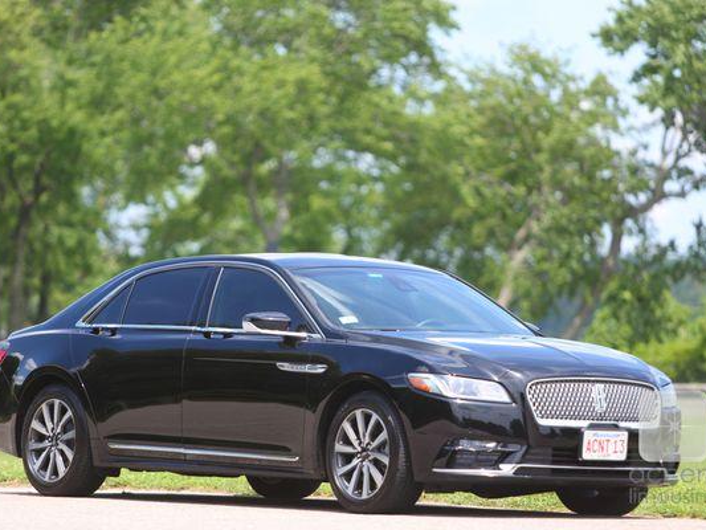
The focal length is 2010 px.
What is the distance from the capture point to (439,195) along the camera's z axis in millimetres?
66338

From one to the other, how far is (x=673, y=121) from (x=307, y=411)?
42048mm

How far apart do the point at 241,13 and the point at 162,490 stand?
46700 mm

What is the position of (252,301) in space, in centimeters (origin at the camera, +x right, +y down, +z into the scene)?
(-67, 24, 1343)

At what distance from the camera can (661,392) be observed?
12.5 m

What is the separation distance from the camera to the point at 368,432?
1214 cm

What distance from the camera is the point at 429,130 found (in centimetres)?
6096

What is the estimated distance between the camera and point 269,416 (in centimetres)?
1282

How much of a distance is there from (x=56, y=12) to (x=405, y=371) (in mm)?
50269

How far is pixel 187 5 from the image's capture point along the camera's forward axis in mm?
63116

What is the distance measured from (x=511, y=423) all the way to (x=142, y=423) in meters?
3.04

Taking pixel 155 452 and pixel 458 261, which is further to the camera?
pixel 458 261

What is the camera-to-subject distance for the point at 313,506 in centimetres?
1328

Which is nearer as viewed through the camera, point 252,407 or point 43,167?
point 252,407

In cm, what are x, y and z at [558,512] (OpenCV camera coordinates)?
(136, 163, 1328)

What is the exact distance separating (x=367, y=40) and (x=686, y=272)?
1234 cm

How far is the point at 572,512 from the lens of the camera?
1335 centimetres

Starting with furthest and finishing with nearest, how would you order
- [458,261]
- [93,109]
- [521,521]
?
1. [458,261]
2. [93,109]
3. [521,521]

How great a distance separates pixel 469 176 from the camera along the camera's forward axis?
2578 inches

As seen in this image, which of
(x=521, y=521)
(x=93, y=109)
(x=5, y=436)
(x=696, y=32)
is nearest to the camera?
(x=521, y=521)

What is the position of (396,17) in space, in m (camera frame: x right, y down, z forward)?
(1.31, -7.41, 60.33)

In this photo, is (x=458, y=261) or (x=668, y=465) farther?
(x=458, y=261)

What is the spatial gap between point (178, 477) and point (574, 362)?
505cm
